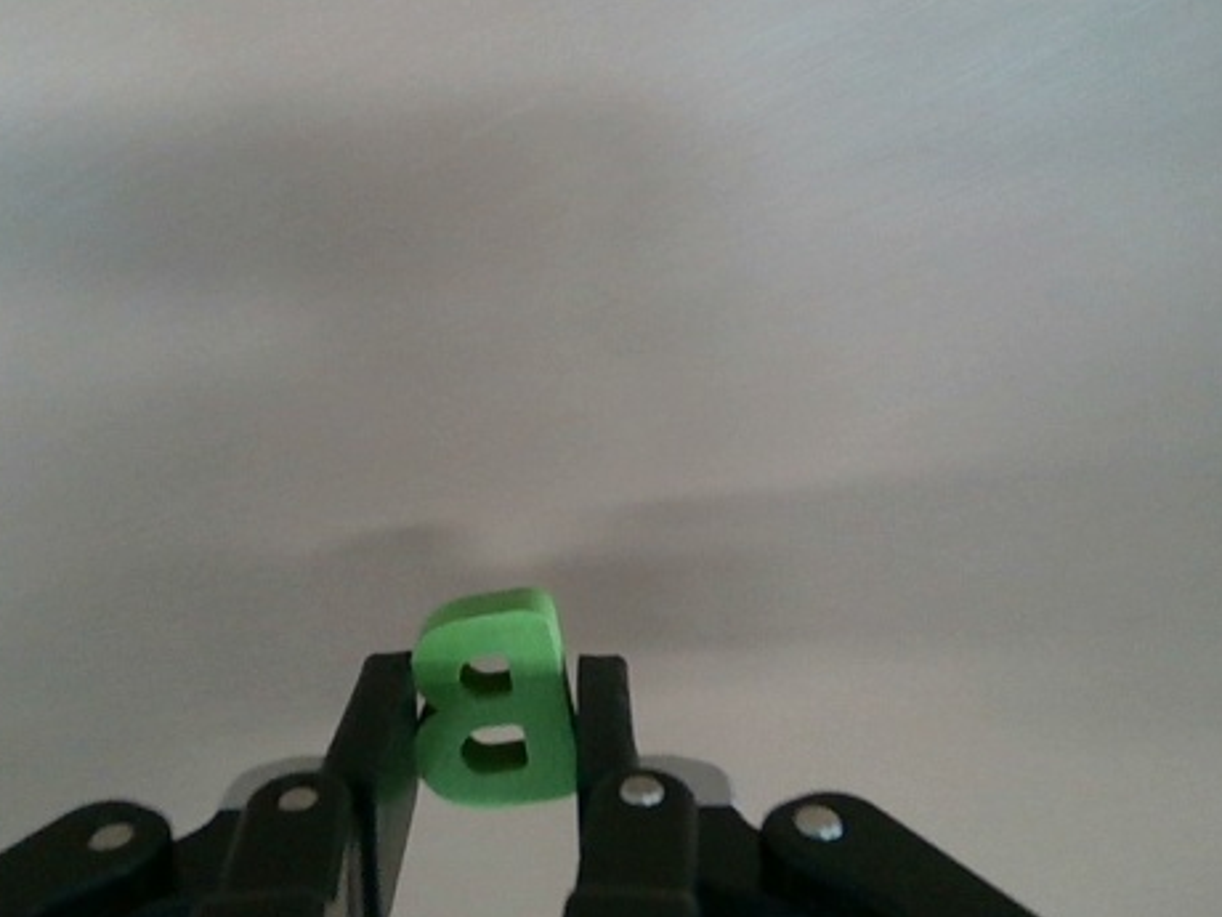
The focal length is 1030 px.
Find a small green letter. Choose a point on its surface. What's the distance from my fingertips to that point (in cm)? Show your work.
Where the fingertips would meet: pixel (493, 711), depth: about 16.4 cm
Small green letter: pixel (492, 745), depth: about 15.9 cm
Ahead = object depth - fingertip depth = 15.9 - 16.4 = -0.5 cm
Right of the fingertips: about 0.0 cm
Down from the fingertips: about 0.4 cm
Total distance = sqrt(ahead^2 + right^2 + down^2) = sqrt((-0.5)^2 + 0.0^2 + 0.4^2) = 0.6 cm
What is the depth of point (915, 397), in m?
0.189
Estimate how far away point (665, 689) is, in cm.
20.1
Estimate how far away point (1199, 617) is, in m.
0.197
